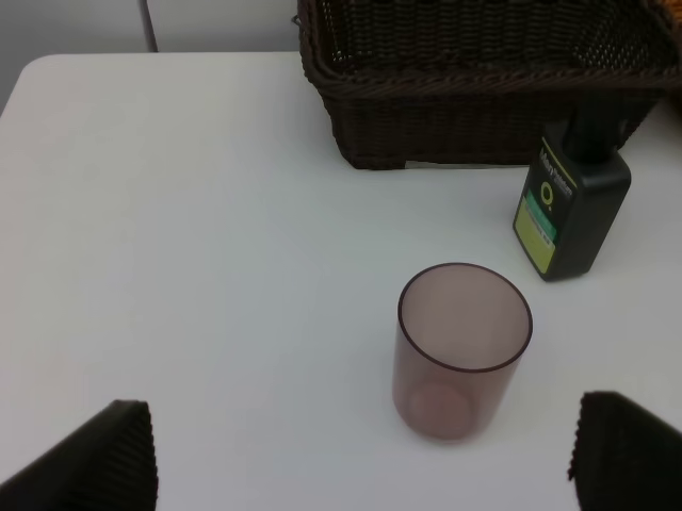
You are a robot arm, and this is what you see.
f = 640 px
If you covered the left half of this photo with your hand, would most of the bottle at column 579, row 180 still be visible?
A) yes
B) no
A)
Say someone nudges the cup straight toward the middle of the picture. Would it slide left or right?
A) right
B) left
B)
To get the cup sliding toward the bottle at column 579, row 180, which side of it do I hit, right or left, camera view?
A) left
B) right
A)
